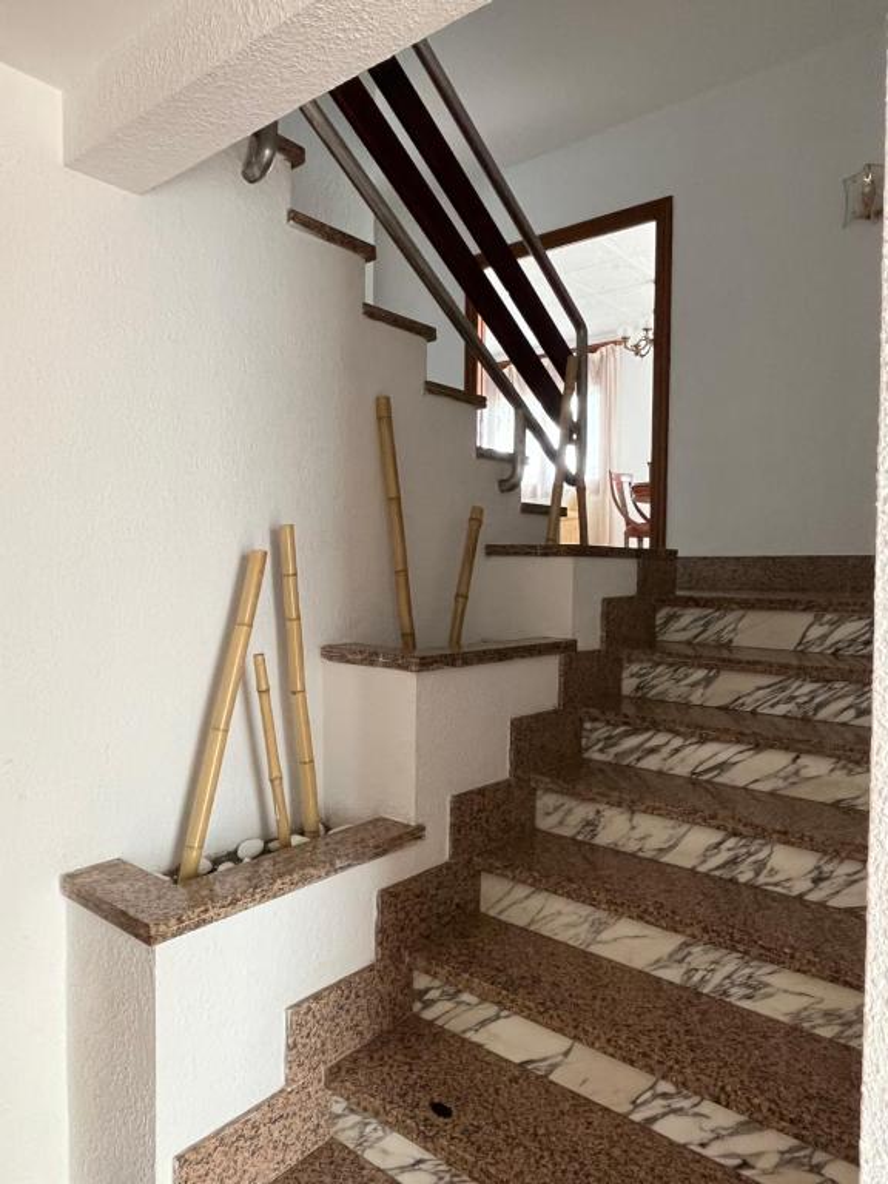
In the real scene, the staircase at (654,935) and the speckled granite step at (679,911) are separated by 0.08 m, point to point.
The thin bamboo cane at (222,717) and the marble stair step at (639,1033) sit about 1.06 m from each other.
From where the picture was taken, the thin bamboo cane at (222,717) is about 2.19 m away.
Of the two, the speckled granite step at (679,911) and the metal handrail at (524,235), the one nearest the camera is the speckled granite step.
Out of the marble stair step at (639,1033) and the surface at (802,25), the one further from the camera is the surface at (802,25).
